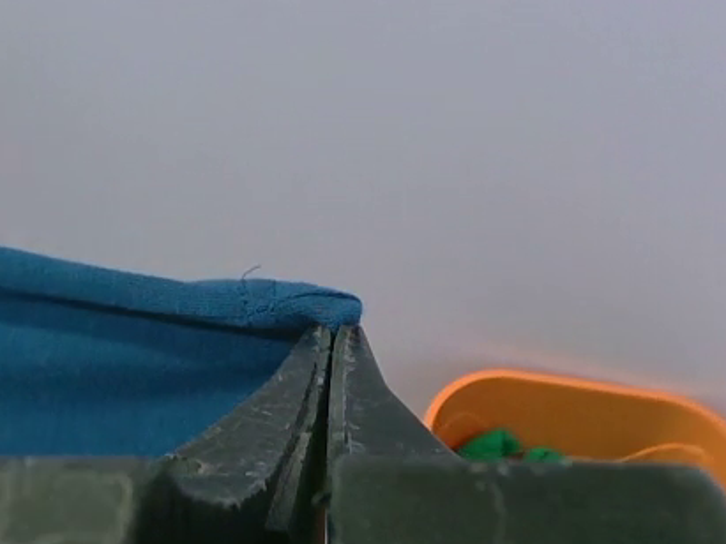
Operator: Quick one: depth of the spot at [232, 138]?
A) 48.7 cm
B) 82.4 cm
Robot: A) 48.7 cm
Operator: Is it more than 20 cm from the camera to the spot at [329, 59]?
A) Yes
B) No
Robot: A) Yes
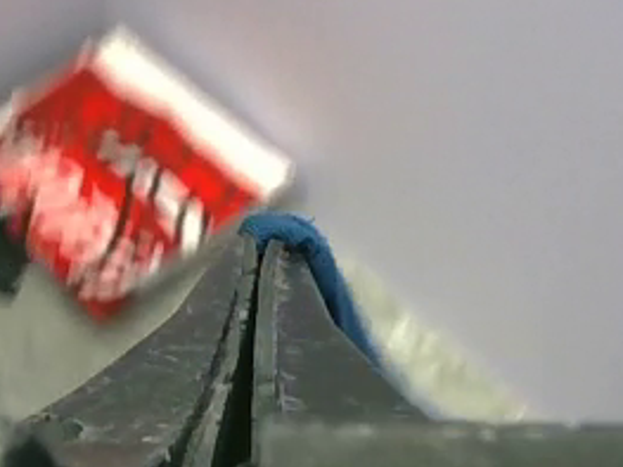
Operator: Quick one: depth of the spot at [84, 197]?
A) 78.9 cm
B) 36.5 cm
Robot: A) 78.9 cm
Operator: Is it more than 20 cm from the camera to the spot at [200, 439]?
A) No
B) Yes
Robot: A) No
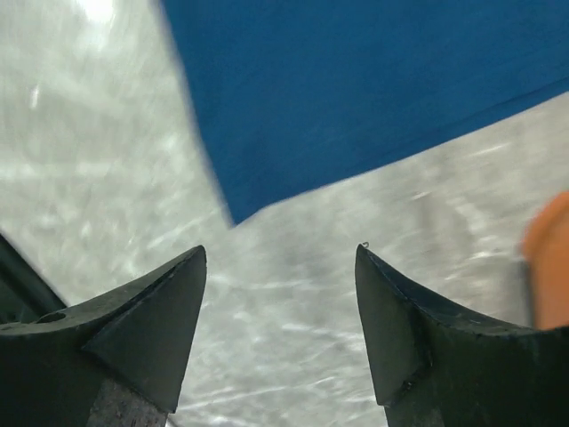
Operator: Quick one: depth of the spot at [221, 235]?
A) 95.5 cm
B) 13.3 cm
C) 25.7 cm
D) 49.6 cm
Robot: C) 25.7 cm
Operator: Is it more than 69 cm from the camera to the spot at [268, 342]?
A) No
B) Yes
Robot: A) No
